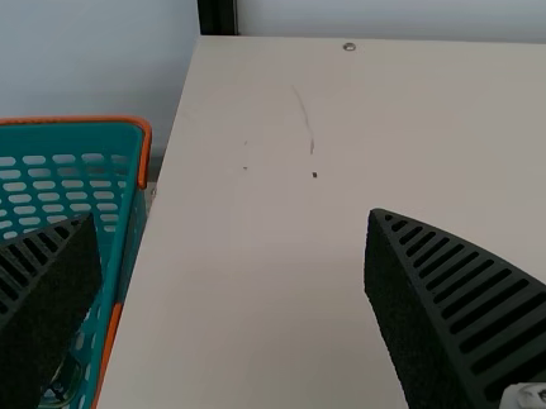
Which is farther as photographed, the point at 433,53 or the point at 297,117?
the point at 433,53

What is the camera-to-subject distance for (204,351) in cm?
30.5

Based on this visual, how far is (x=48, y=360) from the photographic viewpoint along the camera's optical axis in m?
0.11

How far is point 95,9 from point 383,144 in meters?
0.39

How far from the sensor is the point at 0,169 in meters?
0.56

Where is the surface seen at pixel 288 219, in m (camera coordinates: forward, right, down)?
(0.379, 0.012, 0.012)

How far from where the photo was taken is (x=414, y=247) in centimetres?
11.3

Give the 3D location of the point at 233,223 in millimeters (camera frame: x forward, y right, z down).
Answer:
(375, -30, 15)

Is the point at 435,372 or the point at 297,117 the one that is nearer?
the point at 435,372

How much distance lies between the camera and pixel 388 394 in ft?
0.95

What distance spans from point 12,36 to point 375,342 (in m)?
0.59

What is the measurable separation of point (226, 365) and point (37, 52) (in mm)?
531

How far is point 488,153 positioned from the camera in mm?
432

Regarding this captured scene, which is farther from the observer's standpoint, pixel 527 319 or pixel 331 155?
pixel 331 155

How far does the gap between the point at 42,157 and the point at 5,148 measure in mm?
39

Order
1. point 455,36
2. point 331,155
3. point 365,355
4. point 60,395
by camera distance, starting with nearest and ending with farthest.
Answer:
point 365,355 < point 331,155 < point 60,395 < point 455,36

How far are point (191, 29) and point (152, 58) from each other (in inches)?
2.72

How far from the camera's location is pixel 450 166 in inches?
16.55

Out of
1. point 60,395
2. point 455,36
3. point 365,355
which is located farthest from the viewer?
point 455,36

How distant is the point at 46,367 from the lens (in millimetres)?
105

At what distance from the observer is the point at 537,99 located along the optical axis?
1.598 ft

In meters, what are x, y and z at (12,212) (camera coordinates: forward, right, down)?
(0.595, -0.319, 0.009)
